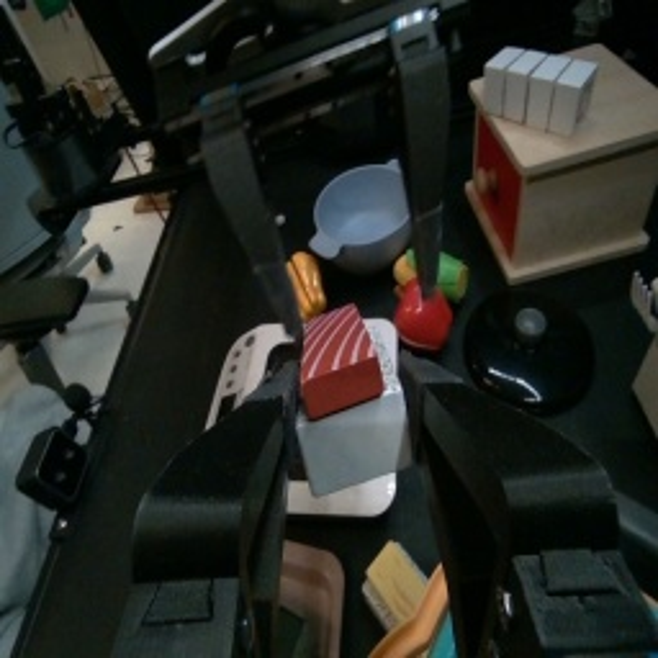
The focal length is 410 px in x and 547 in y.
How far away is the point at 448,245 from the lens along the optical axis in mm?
478

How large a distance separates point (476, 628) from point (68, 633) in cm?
35.6

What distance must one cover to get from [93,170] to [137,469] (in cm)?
48.8

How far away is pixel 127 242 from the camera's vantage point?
6.253 feet

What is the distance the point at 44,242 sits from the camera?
1.221 meters

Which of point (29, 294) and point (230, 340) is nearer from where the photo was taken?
point (230, 340)

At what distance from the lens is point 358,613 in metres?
0.287

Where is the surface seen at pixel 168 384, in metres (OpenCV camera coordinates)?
(-0.180, 0.047, 0.448)

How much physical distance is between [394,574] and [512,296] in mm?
236

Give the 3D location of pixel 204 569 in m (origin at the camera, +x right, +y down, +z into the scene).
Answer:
(-0.022, 0.032, 0.071)

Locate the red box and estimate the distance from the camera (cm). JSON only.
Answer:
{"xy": [579, 168], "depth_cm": 36.5}

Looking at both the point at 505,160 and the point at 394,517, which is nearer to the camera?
the point at 394,517

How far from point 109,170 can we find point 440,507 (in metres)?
0.791

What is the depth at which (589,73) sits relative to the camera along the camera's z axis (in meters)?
0.352

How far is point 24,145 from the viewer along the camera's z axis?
65.9 centimetres

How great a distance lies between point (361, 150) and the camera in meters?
0.614

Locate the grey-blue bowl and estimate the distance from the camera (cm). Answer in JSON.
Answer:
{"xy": [358, 219], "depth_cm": 50.0}

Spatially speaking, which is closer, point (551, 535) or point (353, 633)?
point (551, 535)

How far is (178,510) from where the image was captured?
0.072 m
